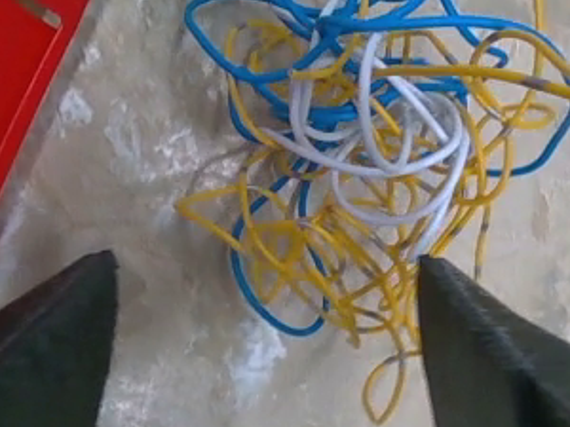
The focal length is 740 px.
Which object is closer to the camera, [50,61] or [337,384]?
[50,61]

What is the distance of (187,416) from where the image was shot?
0.19 m

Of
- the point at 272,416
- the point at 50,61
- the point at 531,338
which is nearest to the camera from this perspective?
the point at 531,338

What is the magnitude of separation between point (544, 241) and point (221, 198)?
103 mm

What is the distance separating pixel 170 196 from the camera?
0.609 ft

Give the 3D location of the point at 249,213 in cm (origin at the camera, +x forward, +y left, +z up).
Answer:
(19.2, 0.9, 0.0)

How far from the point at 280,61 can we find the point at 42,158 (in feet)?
0.21

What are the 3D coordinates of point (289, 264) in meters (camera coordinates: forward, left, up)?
(0.195, -0.001, -0.013)

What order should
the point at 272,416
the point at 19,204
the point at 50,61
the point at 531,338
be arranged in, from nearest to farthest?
1. the point at 531,338
2. the point at 50,61
3. the point at 19,204
4. the point at 272,416

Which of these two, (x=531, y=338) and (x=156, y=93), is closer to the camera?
(x=531, y=338)

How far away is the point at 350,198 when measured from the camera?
0.20 m

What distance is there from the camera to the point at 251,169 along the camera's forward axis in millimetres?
191

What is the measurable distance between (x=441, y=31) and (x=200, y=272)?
3.72 inches

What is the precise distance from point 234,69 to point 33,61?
0.05m

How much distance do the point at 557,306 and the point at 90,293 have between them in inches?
6.08

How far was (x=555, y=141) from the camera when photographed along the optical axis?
0.716 feet

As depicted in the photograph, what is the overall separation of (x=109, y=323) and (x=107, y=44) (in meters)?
0.07

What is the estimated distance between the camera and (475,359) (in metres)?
0.10

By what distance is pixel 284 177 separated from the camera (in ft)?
0.63

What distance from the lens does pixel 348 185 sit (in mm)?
195

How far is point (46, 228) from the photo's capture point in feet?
0.58

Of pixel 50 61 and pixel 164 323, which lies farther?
pixel 164 323

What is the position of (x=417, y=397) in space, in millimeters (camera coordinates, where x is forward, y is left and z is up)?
(217, -38, -53)
